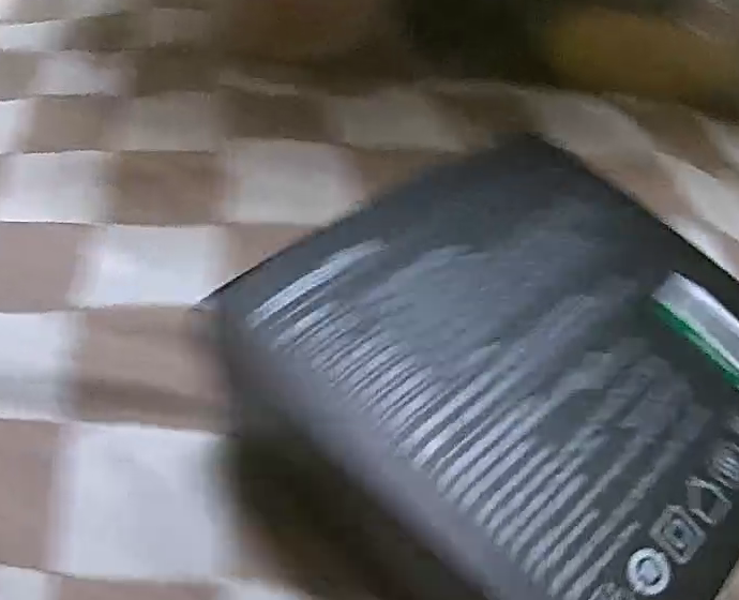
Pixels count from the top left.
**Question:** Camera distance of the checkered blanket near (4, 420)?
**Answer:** It's roughly 13.8 cm from the lens.

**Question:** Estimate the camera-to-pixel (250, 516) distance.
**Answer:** 12.9 cm from the camera.

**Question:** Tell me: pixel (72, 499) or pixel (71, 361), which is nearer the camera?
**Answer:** It's pixel (72, 499).

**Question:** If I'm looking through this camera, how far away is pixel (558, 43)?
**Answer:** Close to 23.6 cm.

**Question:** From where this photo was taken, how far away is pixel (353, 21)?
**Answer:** I'd estimate 23.1 cm.

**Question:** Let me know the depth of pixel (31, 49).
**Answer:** Maybe 25.1 cm.

